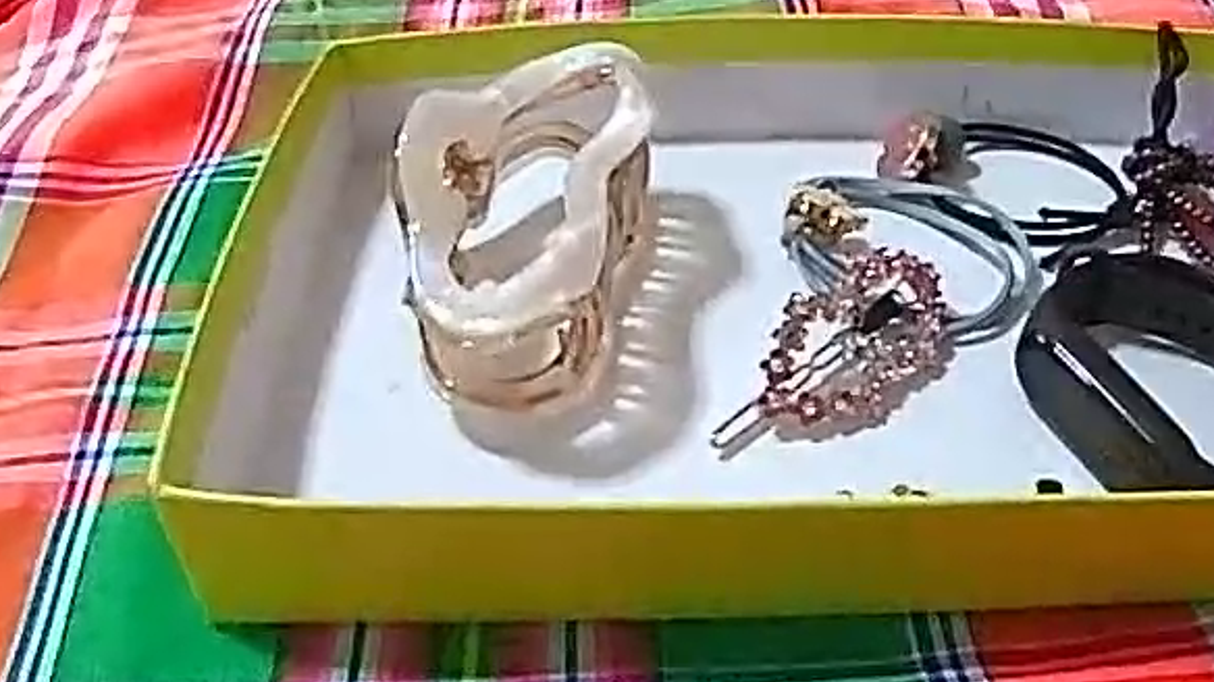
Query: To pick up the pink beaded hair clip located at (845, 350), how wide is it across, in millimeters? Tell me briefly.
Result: Maybe 28 mm.
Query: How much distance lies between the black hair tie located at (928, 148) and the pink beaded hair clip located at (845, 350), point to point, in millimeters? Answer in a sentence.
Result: It comes to 71 mm.
